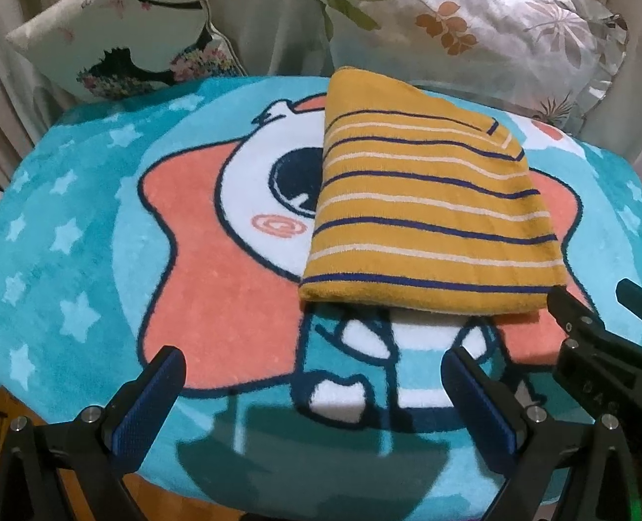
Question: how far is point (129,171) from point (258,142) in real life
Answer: Close to 0.16 metres.

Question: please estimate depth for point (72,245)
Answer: 0.25 metres from the camera.

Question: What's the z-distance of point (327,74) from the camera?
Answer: It's 0.41 metres away.

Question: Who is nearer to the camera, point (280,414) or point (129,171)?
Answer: Point (280,414) is closest.

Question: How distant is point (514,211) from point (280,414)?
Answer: About 0.24 metres apart.

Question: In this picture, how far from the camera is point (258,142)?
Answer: Estimated at 0.31 metres.

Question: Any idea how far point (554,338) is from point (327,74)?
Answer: My estimate is 0.46 metres.

